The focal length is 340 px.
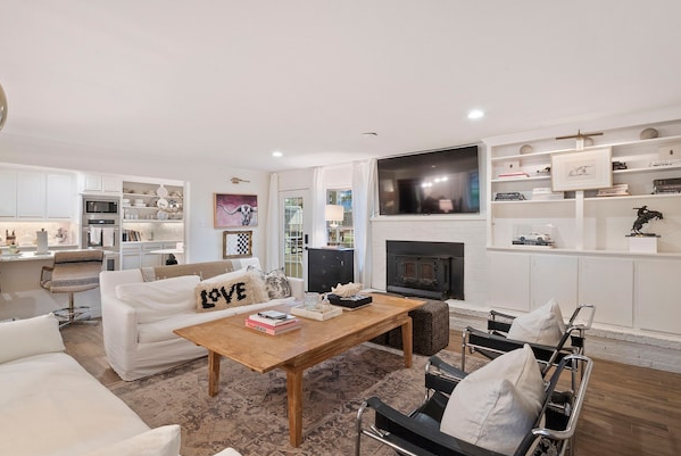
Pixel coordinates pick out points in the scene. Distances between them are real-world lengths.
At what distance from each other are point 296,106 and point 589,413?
3277 millimetres

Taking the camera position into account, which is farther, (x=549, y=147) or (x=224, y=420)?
(x=549, y=147)

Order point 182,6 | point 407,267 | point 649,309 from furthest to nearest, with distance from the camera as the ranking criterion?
point 407,267
point 649,309
point 182,6

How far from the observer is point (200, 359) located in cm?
313

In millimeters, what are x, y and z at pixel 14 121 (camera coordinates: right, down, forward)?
(-3358, -1102, 3513)

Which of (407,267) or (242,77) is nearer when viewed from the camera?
(242,77)

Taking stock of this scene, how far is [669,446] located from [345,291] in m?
2.33

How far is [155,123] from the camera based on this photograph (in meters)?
3.63

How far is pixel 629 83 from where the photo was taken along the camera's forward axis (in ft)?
8.58

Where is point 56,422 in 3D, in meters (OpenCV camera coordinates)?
(-1.20, 0.82, 1.45)

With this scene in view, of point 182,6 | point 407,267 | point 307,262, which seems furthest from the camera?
point 307,262

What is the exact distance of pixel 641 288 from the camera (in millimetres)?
3325

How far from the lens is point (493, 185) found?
4461mm

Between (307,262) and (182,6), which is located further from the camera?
(307,262)

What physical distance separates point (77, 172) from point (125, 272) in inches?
98.8

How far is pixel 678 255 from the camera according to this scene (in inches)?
124

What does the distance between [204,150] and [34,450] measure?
4.32 meters

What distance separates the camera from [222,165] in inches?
249

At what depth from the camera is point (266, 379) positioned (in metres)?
2.77

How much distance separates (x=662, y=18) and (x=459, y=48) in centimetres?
101

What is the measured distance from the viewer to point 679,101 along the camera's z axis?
304 cm

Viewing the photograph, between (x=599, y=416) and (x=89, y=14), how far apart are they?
390cm

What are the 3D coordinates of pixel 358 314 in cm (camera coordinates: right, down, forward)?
(15, 73, 289)
